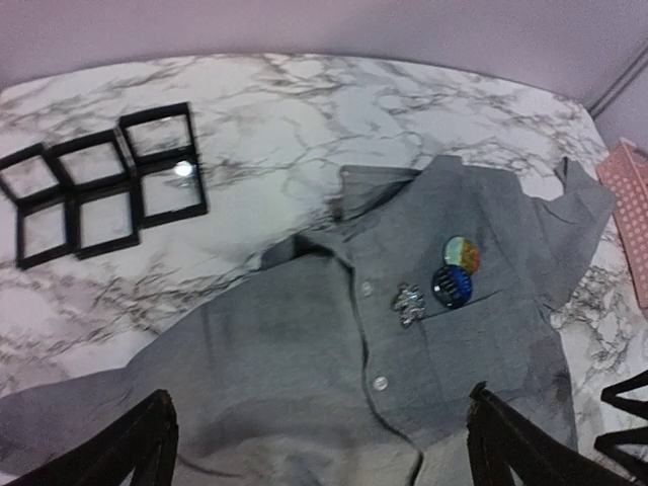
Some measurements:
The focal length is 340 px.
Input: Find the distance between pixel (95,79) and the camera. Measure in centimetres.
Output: 36.5
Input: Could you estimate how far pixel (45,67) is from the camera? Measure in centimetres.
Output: 34.2
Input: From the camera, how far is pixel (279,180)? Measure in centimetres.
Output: 34.9
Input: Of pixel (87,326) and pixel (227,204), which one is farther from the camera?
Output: pixel (227,204)
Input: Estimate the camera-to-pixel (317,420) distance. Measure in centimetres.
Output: 24.0
